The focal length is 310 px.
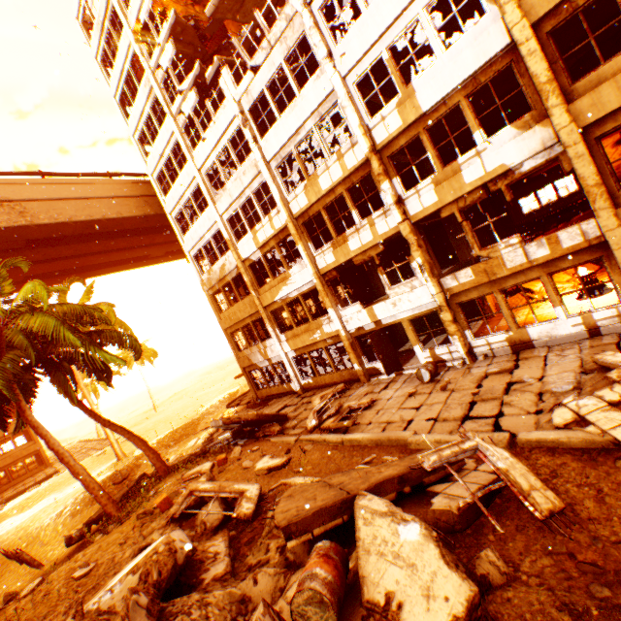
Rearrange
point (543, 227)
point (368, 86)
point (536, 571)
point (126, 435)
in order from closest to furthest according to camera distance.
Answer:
point (536, 571), point (368, 86), point (126, 435), point (543, 227)

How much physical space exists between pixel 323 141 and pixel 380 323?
8.16 meters

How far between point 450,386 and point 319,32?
13.6 m

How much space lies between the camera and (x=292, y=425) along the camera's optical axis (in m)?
13.7

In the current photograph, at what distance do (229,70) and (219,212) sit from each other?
6894 millimetres

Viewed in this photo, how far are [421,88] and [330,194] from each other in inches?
193

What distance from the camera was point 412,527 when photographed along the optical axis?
160 inches

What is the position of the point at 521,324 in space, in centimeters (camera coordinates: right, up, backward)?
(834, -56, -1227)

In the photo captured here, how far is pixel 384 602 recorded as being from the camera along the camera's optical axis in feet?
11.9

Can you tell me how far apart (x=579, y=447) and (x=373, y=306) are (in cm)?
868

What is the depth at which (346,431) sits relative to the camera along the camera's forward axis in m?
10.9

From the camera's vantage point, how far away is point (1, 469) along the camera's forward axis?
33.5 meters

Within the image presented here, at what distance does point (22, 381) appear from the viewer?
1326 centimetres

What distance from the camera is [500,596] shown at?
3787mm

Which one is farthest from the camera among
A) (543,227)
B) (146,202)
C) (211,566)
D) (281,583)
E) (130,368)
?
(130,368)

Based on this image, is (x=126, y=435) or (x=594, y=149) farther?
(x=126, y=435)

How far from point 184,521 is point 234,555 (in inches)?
117

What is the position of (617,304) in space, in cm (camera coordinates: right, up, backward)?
(877, 18, -887)

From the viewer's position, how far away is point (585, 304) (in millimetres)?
11312

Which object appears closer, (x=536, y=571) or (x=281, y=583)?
(x=536, y=571)

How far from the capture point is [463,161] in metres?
10.1

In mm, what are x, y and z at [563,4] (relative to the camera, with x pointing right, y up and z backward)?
(6312, 7645, -7754)

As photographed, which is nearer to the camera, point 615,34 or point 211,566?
point 211,566
